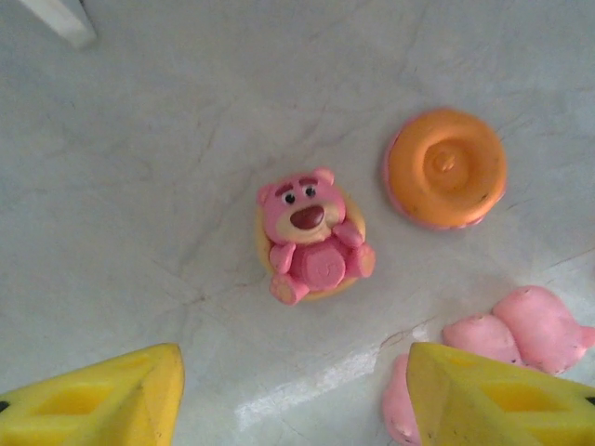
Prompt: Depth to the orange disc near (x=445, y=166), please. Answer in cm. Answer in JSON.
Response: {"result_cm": 17.4}

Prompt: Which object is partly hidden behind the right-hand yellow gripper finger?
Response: A rounded, glossy pink object is partly hidden behind it.

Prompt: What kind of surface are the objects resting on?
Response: They are resting on a smooth, pale grey surface with marble-like veins.

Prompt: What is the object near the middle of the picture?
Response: It is a small pink toy bear with a dark red nose.

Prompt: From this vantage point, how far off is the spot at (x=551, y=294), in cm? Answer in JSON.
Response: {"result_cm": 17.6}

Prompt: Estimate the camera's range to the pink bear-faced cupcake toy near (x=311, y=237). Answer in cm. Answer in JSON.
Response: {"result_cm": 15.3}

